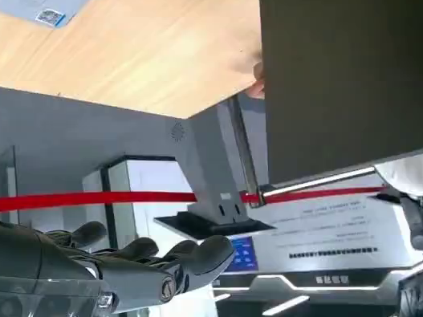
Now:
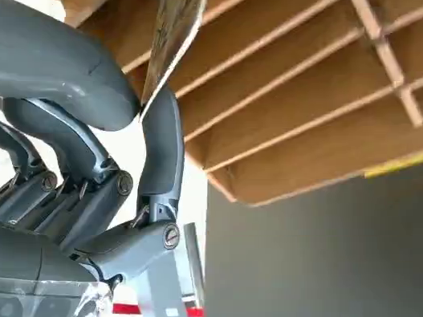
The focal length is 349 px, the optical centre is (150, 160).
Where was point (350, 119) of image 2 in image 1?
out of view
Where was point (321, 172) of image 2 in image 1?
out of view
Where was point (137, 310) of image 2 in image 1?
[193, 197]
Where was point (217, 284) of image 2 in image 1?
[278, 100]
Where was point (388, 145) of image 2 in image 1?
out of view
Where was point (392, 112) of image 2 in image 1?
out of view
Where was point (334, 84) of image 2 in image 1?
out of view
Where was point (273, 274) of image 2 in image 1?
[334, 77]
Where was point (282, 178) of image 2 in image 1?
out of view
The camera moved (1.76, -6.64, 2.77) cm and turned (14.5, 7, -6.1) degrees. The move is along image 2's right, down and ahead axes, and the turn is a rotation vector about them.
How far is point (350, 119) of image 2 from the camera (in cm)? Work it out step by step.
Same point in image 1: out of view, so can't triangulate
Estimated depth ≈ 18.2 cm
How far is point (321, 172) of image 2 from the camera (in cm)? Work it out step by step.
Same point in image 1: out of view, so can't triangulate
Estimated depth ≈ 18.3 cm
